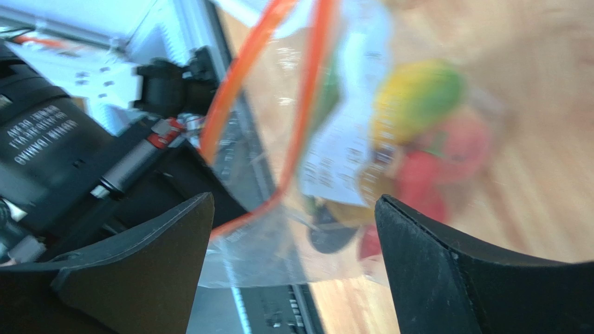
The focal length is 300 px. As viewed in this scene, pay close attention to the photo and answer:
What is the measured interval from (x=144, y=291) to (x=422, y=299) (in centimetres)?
8.5

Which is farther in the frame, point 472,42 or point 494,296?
point 472,42

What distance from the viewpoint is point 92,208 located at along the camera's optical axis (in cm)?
14.5

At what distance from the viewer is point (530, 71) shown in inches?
10.97

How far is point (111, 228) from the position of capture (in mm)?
151

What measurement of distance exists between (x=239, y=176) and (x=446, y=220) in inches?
12.92

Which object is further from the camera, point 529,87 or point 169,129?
point 529,87

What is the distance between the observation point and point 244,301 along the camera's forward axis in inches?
20.34

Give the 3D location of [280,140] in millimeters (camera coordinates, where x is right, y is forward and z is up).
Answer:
(-20, 465, 39)

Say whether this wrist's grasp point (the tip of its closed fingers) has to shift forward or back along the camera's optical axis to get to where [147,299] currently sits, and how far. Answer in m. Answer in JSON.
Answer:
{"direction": "back", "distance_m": 0.063}

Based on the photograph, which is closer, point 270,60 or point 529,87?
point 529,87

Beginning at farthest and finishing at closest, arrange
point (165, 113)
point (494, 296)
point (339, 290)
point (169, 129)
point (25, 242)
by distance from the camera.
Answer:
point (165, 113) → point (339, 290) → point (169, 129) → point (25, 242) → point (494, 296)

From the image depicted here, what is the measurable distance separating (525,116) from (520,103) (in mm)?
13

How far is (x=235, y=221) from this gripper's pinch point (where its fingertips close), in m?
0.08

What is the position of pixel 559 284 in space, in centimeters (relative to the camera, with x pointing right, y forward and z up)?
(4.2, 4.6, -1.8)

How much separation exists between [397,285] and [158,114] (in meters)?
0.43

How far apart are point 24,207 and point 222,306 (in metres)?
0.48

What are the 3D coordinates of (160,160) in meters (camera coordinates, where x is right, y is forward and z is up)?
(-0.074, 0.166, 0.003)

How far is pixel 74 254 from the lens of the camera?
0.08 m

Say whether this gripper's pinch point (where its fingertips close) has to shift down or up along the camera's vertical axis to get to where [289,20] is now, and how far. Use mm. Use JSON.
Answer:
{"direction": "up", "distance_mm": 171}

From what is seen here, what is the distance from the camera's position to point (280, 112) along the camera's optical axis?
0.46 m

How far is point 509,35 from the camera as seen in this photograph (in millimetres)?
288

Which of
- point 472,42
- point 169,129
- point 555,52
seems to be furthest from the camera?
point 472,42

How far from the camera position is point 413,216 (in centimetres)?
11.0

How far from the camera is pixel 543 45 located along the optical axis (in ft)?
0.89

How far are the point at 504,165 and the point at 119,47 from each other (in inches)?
32.74

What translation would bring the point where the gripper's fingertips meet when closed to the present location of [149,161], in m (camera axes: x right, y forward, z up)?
(-0.075, 0.008, 0.019)
